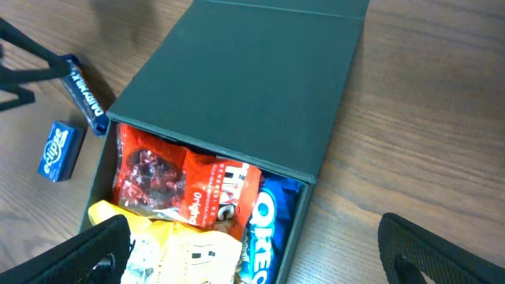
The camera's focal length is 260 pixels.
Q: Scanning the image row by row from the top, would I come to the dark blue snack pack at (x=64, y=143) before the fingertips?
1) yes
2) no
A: 1) yes
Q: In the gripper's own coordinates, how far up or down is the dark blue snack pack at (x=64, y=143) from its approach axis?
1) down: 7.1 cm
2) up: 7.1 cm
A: 1) down: 7.1 cm
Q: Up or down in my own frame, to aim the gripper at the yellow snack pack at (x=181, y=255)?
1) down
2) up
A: 1) down
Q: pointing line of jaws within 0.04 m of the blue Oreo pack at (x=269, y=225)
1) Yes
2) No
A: 2) No
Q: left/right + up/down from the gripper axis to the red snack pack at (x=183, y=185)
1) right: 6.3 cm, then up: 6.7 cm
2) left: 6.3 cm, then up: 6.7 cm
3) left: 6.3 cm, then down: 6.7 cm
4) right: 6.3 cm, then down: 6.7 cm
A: 3) left: 6.3 cm, then down: 6.7 cm
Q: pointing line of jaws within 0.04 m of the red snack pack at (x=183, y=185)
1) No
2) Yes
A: 1) No
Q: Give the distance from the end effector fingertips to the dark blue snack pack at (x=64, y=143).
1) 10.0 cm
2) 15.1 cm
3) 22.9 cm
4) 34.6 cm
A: 4) 34.6 cm
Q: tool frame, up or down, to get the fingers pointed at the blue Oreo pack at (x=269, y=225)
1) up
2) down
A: 2) down
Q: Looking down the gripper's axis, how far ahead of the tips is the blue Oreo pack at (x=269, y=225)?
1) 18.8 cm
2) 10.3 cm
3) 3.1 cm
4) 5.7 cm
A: 2) 10.3 cm
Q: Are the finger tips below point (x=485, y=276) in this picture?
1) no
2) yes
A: 1) no
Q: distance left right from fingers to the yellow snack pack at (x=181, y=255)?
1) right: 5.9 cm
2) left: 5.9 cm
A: 2) left: 5.9 cm
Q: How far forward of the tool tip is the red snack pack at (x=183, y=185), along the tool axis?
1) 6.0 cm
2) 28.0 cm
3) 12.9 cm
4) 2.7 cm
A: 3) 12.9 cm
